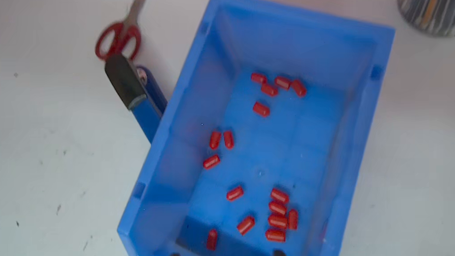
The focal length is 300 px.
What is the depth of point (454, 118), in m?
0.305
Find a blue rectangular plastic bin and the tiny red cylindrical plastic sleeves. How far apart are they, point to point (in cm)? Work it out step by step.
Blue rectangular plastic bin: pixel (302, 24), depth ≈ 25.1 cm
Tiny red cylindrical plastic sleeves: pixel (277, 221), depth ≈ 30.3 cm
Offset across the image ≈ 17.5 cm
Depth offset = 30.3 − 25.1 = 5.2 cm
Distance = √(offset across the image² + depth offset²) = √(17.5² + 5.2²) = 18.3 cm
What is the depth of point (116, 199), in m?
0.355
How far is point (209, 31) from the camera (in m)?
0.270
